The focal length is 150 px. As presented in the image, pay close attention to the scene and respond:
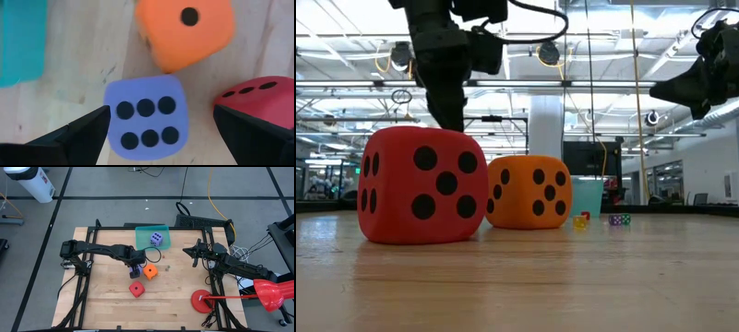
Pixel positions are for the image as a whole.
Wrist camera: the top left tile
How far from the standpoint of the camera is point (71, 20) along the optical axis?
197 mm

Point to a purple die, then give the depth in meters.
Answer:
(146, 117), 0.130 meters

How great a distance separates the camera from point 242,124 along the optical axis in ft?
0.255

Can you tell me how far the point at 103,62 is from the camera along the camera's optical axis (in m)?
0.202

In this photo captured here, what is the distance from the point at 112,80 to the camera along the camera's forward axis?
8.05 inches

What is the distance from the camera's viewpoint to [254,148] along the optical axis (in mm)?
71

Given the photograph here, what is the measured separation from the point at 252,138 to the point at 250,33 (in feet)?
0.607

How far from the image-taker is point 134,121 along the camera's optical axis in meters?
0.130

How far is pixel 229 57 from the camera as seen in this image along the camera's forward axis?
0.669 ft

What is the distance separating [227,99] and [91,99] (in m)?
0.180

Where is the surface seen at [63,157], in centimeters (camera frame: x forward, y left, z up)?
(5.8, 3.3, -2.9)

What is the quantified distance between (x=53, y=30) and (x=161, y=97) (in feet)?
0.580

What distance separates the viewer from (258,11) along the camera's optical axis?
20.0 cm

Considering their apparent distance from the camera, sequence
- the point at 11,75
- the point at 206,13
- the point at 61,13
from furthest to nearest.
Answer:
the point at 61,13 > the point at 11,75 > the point at 206,13

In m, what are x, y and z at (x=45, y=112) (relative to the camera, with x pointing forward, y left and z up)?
(0.207, 0.145, -0.040)

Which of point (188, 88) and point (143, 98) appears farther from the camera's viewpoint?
point (188, 88)

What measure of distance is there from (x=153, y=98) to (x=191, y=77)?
0.319 feet

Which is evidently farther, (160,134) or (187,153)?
(187,153)
